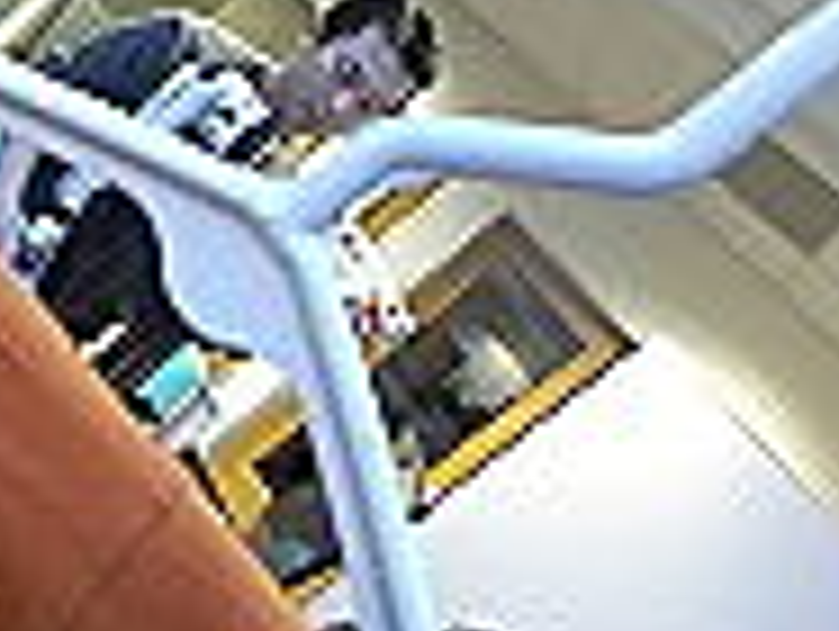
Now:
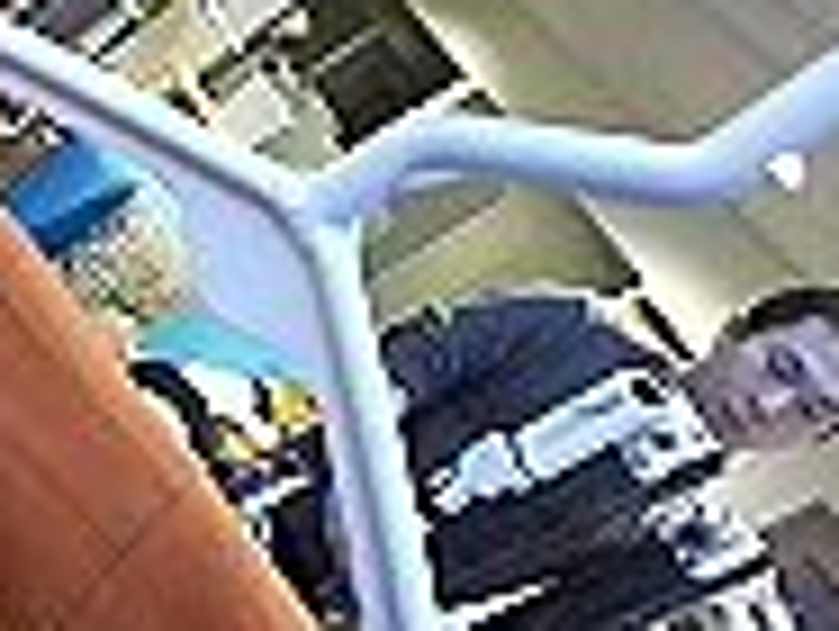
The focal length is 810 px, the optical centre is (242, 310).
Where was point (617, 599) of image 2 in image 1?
hidden
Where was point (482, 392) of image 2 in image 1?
hidden
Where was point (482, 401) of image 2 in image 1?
hidden
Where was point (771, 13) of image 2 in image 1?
out of view
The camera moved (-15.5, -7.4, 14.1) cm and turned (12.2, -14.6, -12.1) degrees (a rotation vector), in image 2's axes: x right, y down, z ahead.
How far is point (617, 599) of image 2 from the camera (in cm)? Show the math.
In image 1: hidden, so can't triangulate
Depth ≈ 99.7 cm
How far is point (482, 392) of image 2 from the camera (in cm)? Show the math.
In image 1: hidden, so can't triangulate
Depth ≈ 110.1 cm
